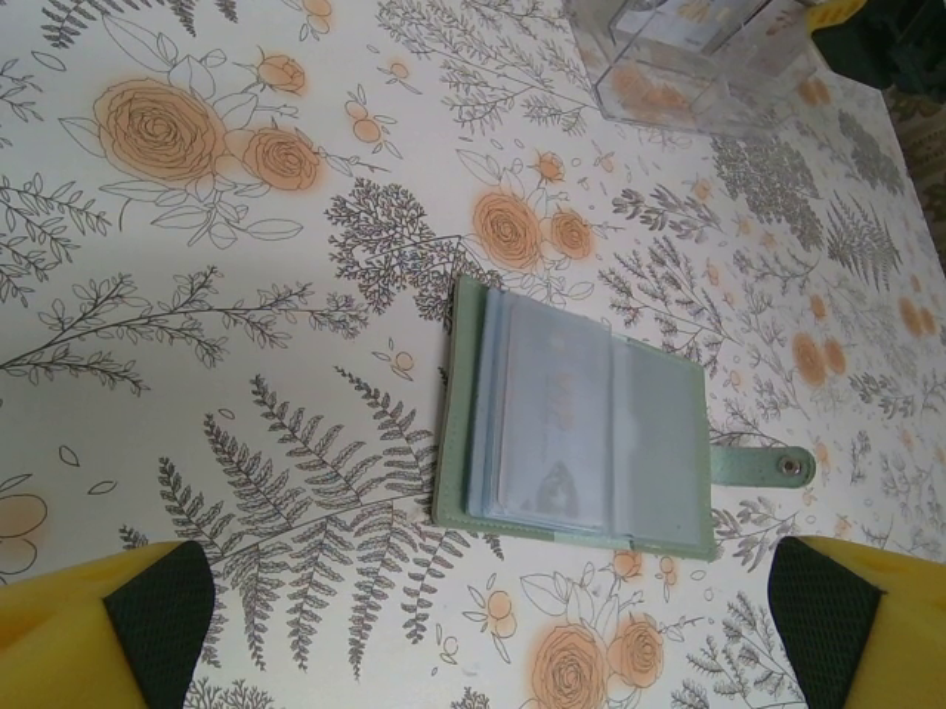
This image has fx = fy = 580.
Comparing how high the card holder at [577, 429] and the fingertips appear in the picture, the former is higher.
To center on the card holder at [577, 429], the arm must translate right.
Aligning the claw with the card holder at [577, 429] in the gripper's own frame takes 41 mm to the right and 67 mm down.
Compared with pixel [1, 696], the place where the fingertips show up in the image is higher.
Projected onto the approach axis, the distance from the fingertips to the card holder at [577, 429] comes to 143 mm.
